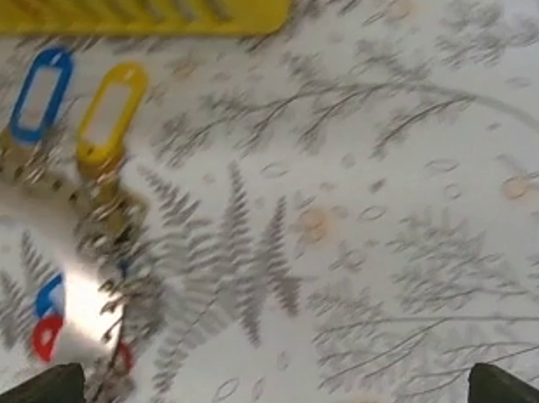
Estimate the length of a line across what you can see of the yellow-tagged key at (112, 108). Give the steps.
Physical size ≈ 5.4 cm
Edges: (91, 175), (127, 63)
Size in pixels = sqrt((127 - 91)^2 + (175 - 63)^2) = 118 px
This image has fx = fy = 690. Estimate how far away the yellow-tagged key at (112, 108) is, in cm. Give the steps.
Distance from the camera = focal length * physical size / size in pixels = 690 * 5.4 / 118 = 31.6 cm
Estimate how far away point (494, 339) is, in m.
0.249
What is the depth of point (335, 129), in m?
0.279
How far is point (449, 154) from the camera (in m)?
0.264
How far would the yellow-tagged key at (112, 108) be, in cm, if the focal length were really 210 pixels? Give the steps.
Distance from the camera = focal length * physical size / size in pixels = 210 * 5.4 / 118 = 9.6 cm
